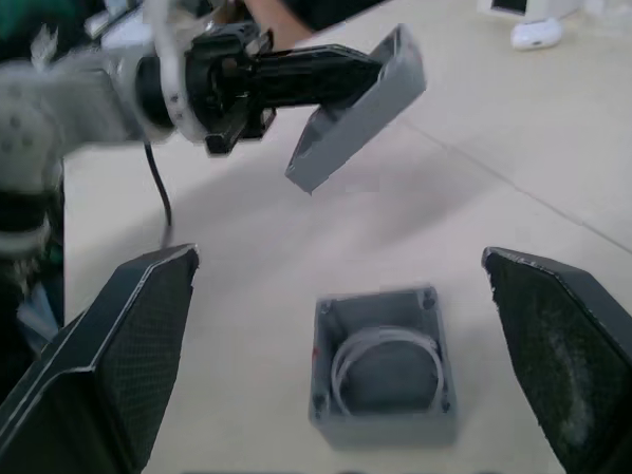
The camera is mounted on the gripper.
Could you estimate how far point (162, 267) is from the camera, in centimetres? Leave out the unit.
8.0
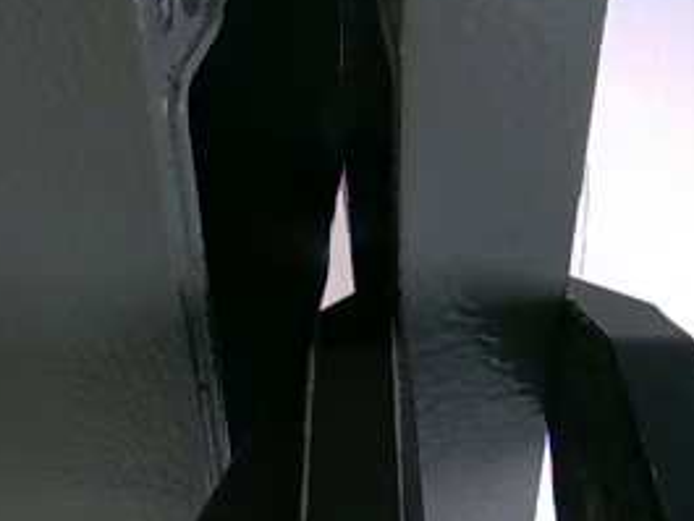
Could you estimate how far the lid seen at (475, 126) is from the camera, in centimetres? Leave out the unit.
7.9
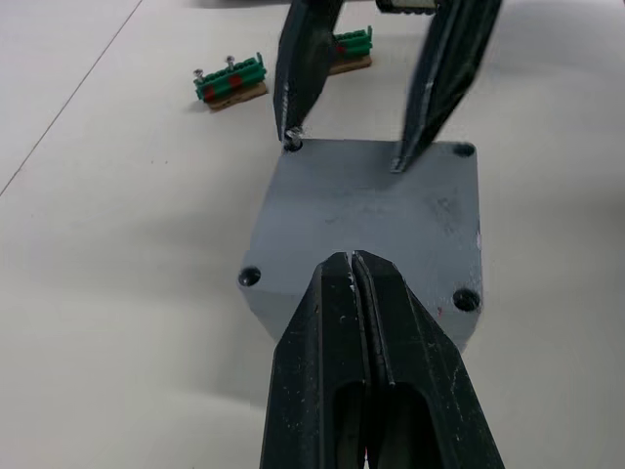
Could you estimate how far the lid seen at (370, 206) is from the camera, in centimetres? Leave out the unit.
12.6
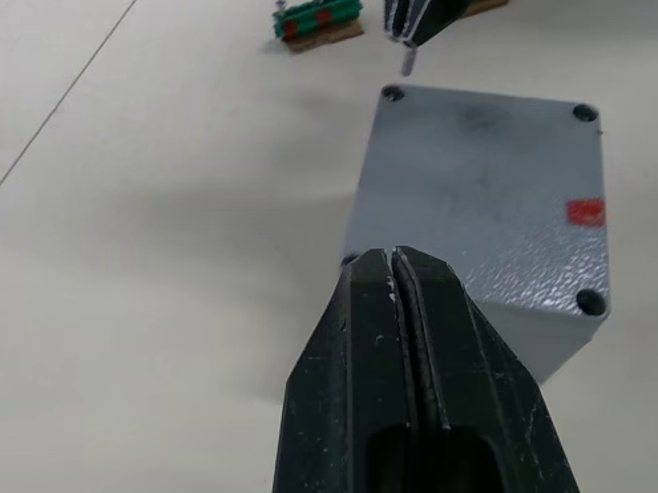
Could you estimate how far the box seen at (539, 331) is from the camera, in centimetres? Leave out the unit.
12.7
